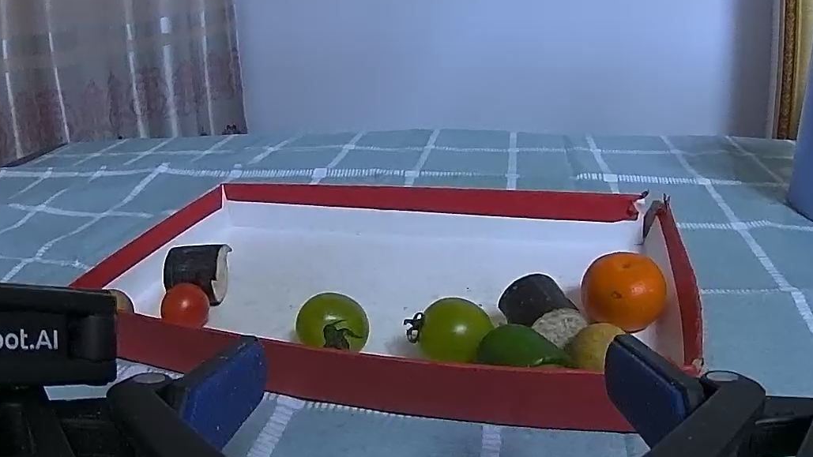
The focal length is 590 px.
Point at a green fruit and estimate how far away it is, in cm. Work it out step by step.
Pixel: (331, 322)
Edge pixels: (296, 316), (368, 324)
Span in the image = sqrt((368 - 296)^2 + (324 - 316)^2) = 72 px
Real span ≈ 3.3 cm
Distance from the camera = focal length * real span / span in the image = 590 * 3.3 / 72 = 27.0 cm
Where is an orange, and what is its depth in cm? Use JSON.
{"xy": [625, 286], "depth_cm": 27.8}
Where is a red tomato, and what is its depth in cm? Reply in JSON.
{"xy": [186, 304], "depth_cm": 28.9}
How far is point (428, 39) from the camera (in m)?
1.186
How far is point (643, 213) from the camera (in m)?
0.377
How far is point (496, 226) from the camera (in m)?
0.396
